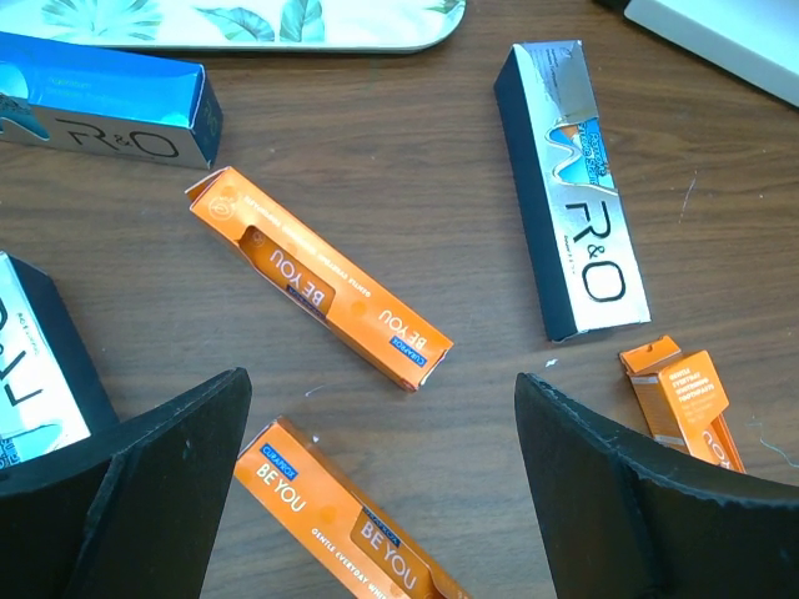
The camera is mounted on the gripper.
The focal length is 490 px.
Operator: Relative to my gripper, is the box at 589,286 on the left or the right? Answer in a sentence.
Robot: Relative to my fingers, the box at 589,286 is on my right.
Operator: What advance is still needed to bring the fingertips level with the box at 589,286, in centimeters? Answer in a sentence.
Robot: The remaining forward travel before the fingers are even with the box at 589,286 is 11.0 centimeters.
